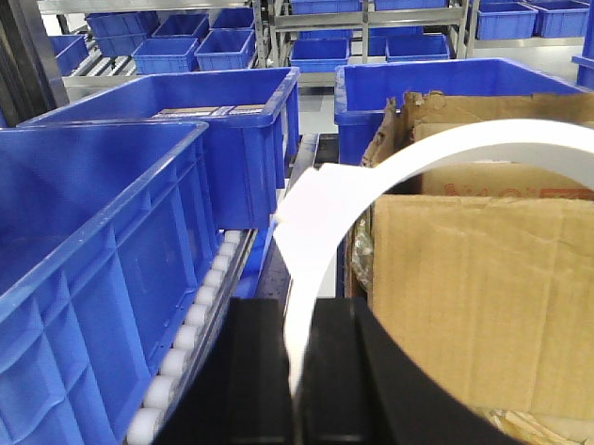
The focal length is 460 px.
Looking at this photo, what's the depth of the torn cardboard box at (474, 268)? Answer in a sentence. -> The torn cardboard box at (474, 268) sits 11.4 inches from the camera.
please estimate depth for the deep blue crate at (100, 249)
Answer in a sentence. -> The image puts the deep blue crate at (100, 249) at a depth of 12.9 inches.
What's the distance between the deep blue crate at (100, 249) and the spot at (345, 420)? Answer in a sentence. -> Taking depth into account, the deep blue crate at (100, 249) and the spot at (345, 420) are 11.3 inches apart.
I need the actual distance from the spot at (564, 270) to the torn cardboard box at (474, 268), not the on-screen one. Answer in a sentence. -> The straight-line distance between the spot at (564, 270) and the torn cardboard box at (474, 268) is 1.9 inches.
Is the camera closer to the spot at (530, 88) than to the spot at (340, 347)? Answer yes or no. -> No
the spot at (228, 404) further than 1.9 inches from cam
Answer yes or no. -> Yes
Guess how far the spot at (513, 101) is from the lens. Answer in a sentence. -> In this image, the depth of the spot at (513, 101) is roughly 20.3 inches.
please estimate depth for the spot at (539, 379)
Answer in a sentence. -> Measured from the camera, the spot at (539, 379) is 12.3 inches away.
